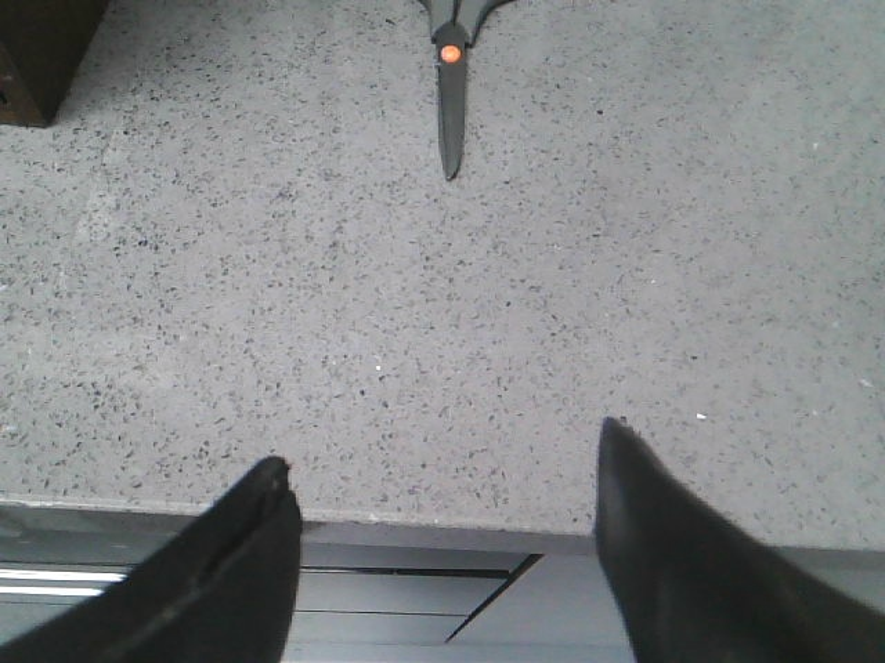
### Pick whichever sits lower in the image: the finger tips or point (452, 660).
Point (452, 660) is lower in the image.

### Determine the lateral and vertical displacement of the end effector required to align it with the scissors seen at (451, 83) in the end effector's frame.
In the gripper's own frame, pointing the fingers straight at the scissors seen at (451, 83) calls for a shift of 0.1 inches to the right and 2.3 inches up.

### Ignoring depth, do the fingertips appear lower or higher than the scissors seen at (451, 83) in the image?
The fingertips are lower in the image.

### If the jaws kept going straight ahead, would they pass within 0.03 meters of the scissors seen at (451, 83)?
No

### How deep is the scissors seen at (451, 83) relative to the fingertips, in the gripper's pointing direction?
In the gripper's forward direction, the gap from the tips to the scissors seen at (451, 83) measures 10.7 inches.

